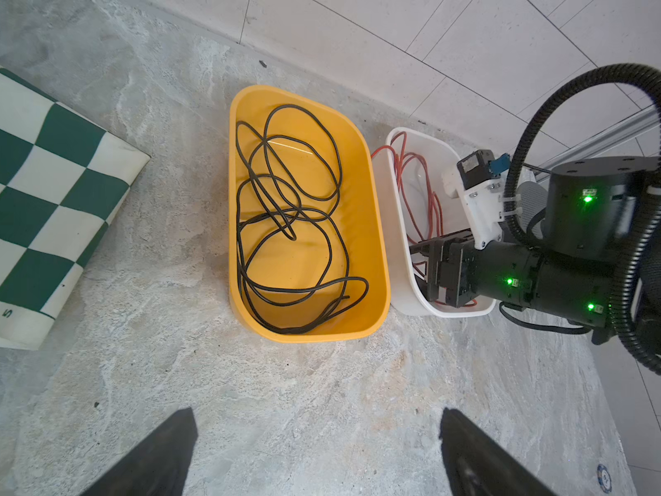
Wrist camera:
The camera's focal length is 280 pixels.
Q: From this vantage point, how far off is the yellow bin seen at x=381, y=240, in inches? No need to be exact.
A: It's about 12 inches away.
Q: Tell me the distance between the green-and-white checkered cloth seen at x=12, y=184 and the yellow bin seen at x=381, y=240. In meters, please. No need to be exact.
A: About 0.32 meters.
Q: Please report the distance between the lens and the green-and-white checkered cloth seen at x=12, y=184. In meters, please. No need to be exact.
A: That's 0.20 meters.
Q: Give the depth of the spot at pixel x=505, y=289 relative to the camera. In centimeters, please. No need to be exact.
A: Somewhere near 27 centimeters.
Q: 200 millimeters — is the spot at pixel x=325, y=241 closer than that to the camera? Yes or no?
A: no
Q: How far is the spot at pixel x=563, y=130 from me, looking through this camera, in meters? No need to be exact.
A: Roughly 0.67 meters.
